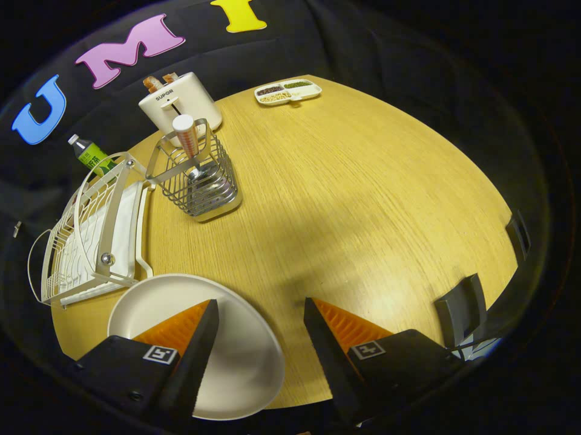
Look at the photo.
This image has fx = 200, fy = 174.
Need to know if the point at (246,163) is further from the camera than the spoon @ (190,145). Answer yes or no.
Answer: yes
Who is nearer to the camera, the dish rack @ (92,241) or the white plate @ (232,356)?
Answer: white plate
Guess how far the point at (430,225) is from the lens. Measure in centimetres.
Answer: 16.5
